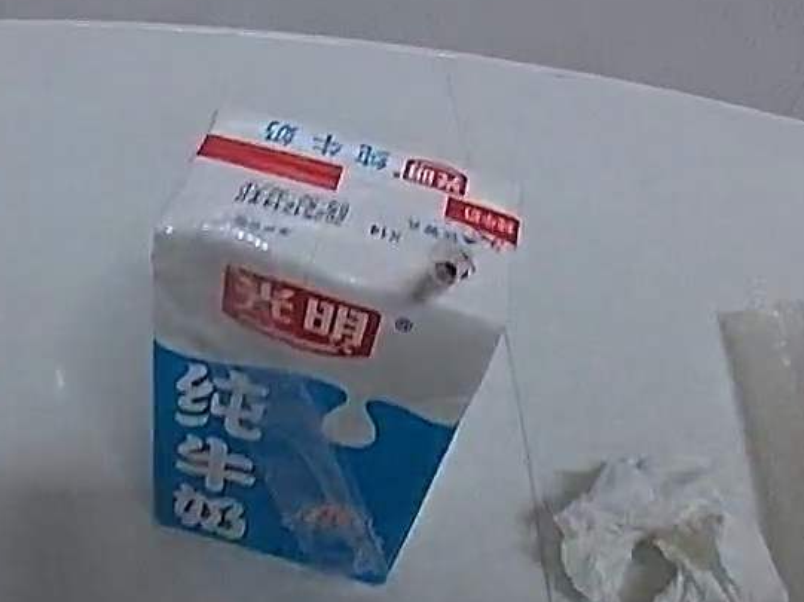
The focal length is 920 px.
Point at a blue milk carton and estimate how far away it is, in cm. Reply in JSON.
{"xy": [329, 280], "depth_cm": 15.4}
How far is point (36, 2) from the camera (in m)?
0.363
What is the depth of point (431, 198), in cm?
16.6
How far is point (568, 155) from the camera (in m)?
0.358
